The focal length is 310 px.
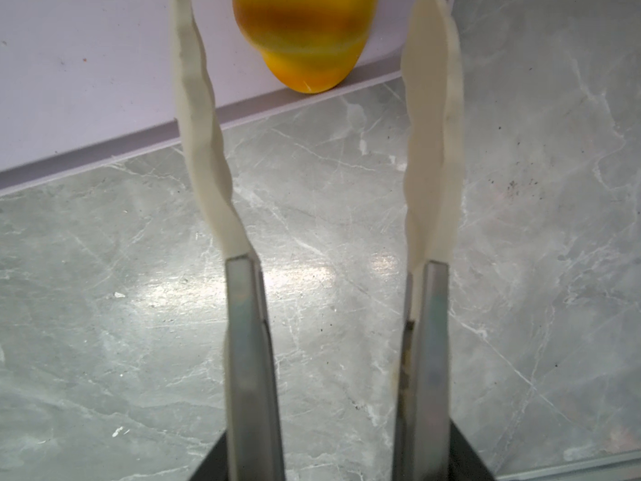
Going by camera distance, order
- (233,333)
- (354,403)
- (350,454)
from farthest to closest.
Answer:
(350,454), (354,403), (233,333)

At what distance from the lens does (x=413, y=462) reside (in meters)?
0.061

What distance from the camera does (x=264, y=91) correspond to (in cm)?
15.8

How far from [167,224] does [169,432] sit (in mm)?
160

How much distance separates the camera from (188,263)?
194mm

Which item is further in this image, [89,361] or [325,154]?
[89,361]

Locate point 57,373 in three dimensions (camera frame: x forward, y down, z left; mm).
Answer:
(219, 83, 176)

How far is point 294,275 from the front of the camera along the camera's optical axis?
0.654ft

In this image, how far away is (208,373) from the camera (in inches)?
8.85

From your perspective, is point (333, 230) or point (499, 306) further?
point (499, 306)

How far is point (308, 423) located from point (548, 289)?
8.10 inches

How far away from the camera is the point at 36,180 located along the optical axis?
0.527ft

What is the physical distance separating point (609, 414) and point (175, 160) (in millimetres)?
400

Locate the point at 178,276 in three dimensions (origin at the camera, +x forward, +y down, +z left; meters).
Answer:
(0.196, 0.021, 0.087)

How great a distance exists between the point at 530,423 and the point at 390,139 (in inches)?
10.48

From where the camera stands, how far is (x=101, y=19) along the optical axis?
145mm

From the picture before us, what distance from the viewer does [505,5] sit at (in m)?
0.149

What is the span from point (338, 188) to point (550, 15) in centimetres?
13.8

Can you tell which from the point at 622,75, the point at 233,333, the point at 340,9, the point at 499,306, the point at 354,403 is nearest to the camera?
the point at 233,333

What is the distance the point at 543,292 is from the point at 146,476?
33.7 cm

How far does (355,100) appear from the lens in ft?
0.535

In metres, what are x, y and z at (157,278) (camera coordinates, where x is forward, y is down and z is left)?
(0.196, 0.022, 0.100)

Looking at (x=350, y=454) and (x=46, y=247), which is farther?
(x=350, y=454)
